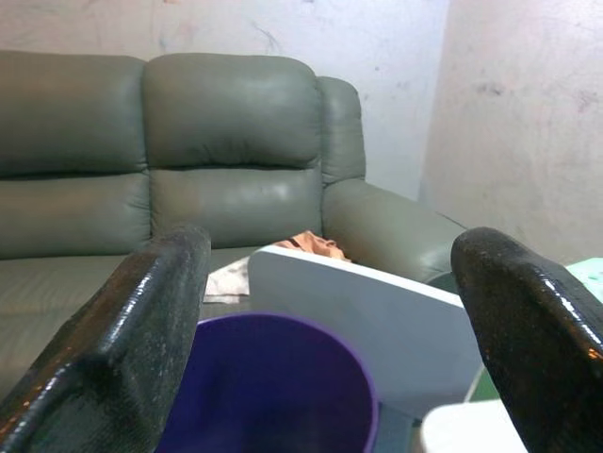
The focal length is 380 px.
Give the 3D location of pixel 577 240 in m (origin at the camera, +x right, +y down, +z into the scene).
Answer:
(0.645, 0.040, 0.895)

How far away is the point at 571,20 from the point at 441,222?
571 millimetres

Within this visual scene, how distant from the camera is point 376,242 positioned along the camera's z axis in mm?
896

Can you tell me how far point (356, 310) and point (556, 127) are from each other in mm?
749

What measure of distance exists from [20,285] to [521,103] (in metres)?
1.33

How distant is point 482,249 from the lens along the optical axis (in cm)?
8.6

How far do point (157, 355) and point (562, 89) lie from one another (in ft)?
3.72

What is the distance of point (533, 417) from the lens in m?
0.07

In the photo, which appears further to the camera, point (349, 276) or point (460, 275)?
point (349, 276)

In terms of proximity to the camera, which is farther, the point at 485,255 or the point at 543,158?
the point at 543,158

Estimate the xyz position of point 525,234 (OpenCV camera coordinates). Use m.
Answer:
(0.602, 0.031, 1.029)

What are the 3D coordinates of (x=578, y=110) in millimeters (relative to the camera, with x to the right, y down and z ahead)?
(643, -260, 887)

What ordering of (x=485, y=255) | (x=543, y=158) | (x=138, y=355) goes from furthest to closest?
1. (x=543, y=158)
2. (x=485, y=255)
3. (x=138, y=355)

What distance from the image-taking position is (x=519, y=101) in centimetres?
104.3

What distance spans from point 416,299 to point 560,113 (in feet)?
2.36

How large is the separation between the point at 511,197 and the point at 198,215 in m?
0.88

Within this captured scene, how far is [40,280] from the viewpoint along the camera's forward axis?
88.3 centimetres

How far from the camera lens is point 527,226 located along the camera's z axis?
102.1 centimetres

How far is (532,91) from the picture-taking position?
100.3cm

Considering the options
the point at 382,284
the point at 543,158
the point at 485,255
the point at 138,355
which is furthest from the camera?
the point at 543,158

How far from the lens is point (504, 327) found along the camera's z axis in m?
0.08

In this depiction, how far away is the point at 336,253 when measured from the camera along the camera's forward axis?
943mm

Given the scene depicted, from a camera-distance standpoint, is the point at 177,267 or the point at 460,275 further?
the point at 460,275
